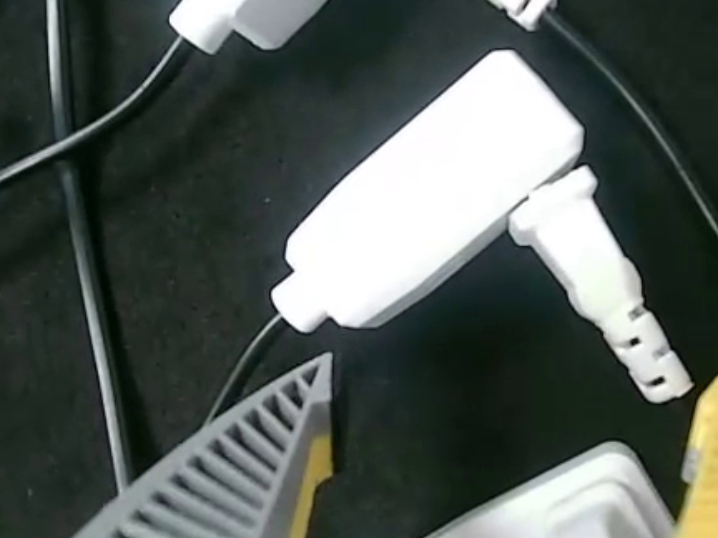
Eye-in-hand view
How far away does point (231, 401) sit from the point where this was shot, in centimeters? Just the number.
15
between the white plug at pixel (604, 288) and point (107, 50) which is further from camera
point (107, 50)
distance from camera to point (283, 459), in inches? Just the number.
4
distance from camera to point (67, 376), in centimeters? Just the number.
16
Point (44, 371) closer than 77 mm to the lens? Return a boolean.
false
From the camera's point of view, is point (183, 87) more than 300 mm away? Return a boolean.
false
